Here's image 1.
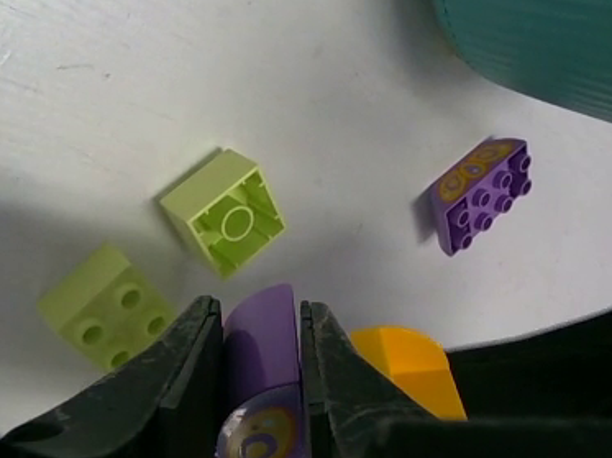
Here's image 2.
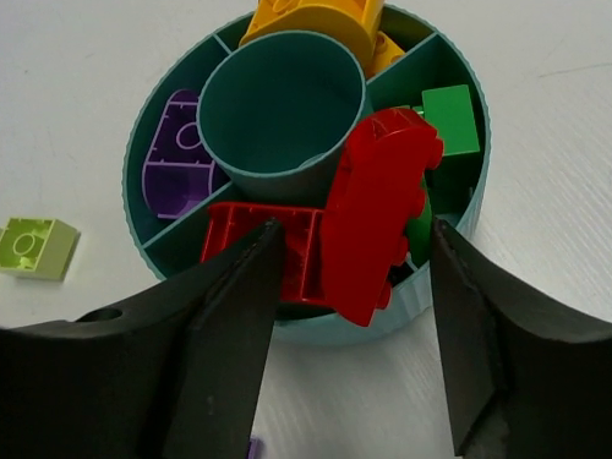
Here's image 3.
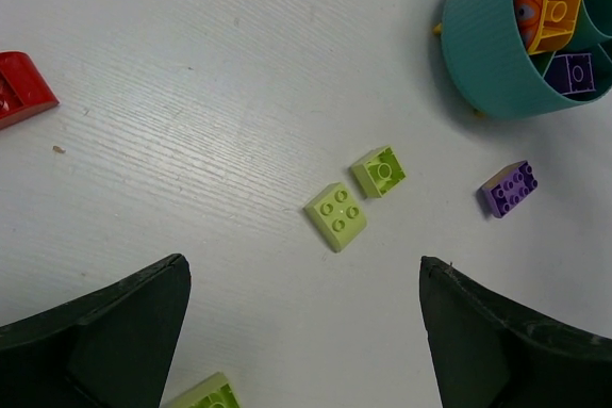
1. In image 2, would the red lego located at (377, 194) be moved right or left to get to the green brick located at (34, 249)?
Left.
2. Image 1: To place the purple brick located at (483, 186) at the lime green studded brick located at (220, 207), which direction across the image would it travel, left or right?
Left.
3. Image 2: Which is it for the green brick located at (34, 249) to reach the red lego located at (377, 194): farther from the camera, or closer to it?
Closer.
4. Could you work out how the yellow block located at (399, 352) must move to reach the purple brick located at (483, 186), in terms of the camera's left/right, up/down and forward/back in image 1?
Right by 69 mm; up by 54 mm; forward by 161 mm.
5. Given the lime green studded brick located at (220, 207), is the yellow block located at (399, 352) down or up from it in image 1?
Down.
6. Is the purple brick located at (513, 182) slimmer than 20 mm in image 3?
No.
